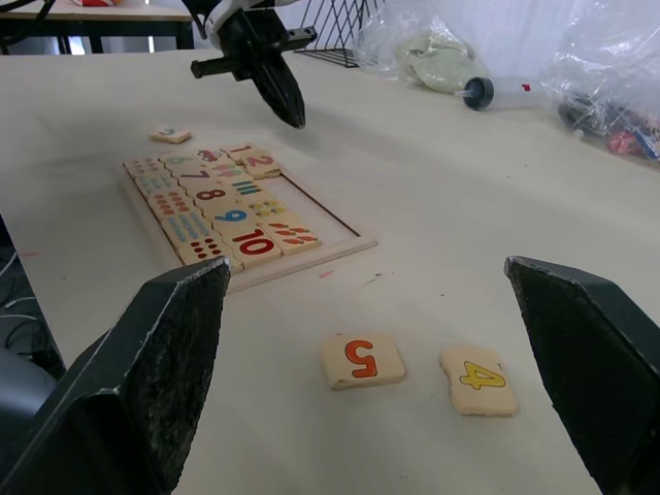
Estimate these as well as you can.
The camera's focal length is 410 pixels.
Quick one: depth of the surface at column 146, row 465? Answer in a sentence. The range from the camera to the surface at column 146, row 465 is 6.1 cm.
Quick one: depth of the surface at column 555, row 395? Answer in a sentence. The range from the camera to the surface at column 555, row 395 is 8.2 cm.
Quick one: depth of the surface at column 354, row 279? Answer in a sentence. The range from the camera to the surface at column 354, row 279 is 23.5 cm.
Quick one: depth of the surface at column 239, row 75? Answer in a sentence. The range from the camera to the surface at column 239, row 75 is 39.5 cm.
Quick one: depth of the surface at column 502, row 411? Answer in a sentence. The range from the camera to the surface at column 502, row 411 is 16.6 cm.
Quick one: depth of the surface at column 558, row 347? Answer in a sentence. The range from the camera to the surface at column 558, row 347 is 8.0 cm.
